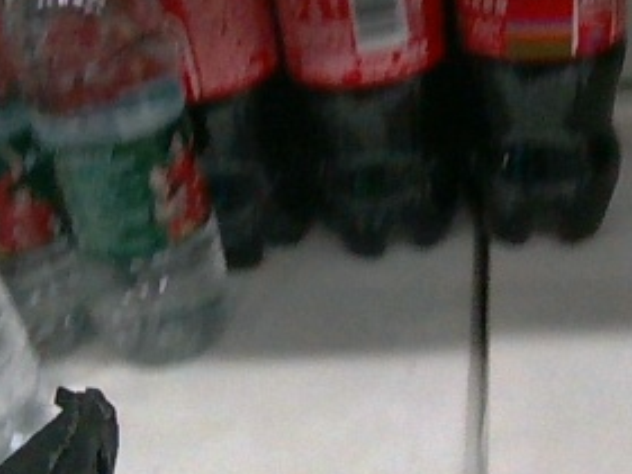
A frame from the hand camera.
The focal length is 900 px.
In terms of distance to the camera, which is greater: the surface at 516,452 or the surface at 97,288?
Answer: surface at 97,288
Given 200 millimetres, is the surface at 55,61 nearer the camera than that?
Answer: nope
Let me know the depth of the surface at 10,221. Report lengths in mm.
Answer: 404
